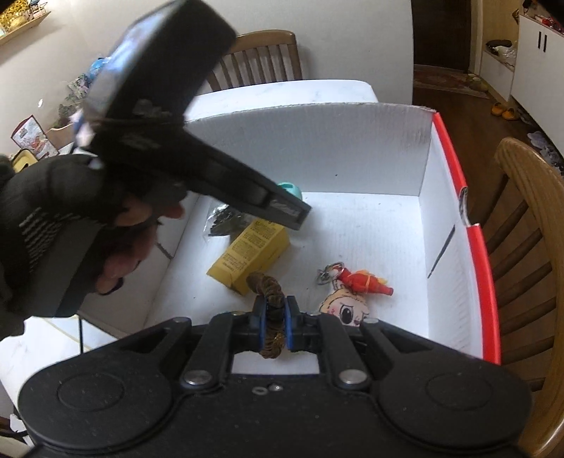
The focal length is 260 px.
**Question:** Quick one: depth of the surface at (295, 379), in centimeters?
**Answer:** About 5.6cm.

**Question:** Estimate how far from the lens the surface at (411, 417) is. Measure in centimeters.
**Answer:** About 3.9cm.

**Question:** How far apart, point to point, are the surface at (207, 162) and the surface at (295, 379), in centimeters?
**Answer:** About 8.9cm.

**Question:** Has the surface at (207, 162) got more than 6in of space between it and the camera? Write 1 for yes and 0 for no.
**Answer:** 0

